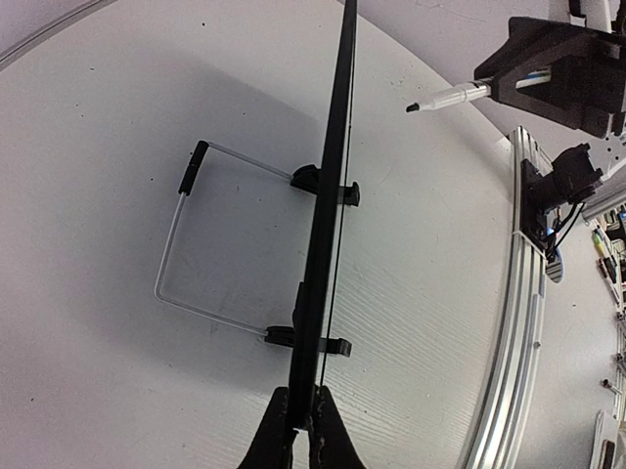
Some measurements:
I'm trying to figure out if the surface at [244, 320] or the surface at [592, 228] is closer to the camera. Which?
the surface at [244, 320]

Which is the far one, the surface at [359, 244] or the surface at [275, 299]?
the surface at [359, 244]

For this image, determine the depth of the surface at [117, 202]. Roughly is fine. Write numbers in words.
two hundred sixty millimetres

Say whether the surface at [558, 110] is located less than 300 millimetres from the camera that shot this. True or false?
true

Please report the distance between the lens and the surface at [243, 273]. Roughly is fine. Write numbers in words.
two hundred eighty-three millimetres

